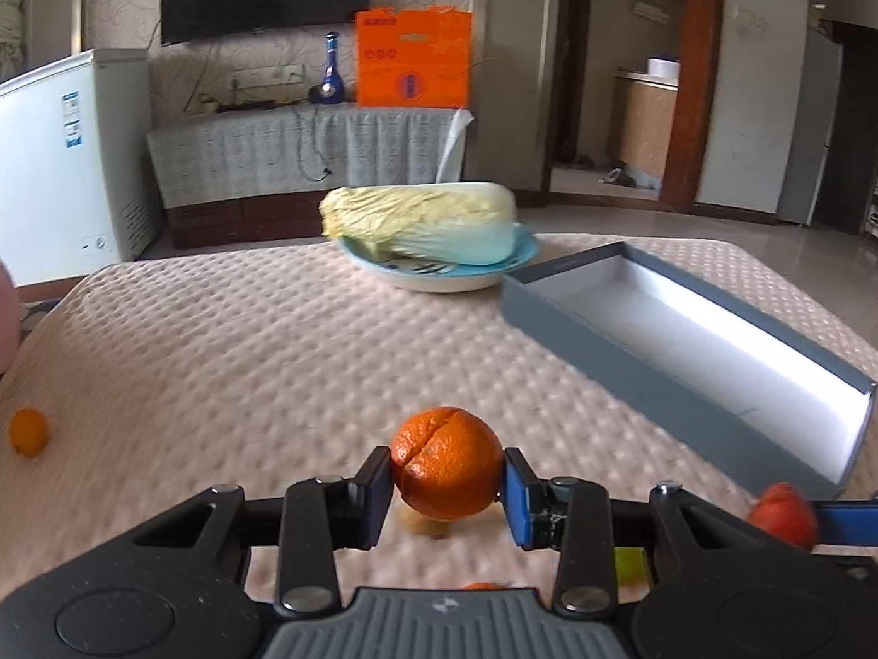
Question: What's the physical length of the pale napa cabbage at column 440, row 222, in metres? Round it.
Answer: Looks like 0.19 m.

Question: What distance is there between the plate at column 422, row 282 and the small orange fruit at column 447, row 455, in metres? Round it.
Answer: Straight line: 0.29 m.

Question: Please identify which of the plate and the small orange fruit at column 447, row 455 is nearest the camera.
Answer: The small orange fruit, by the look of it.

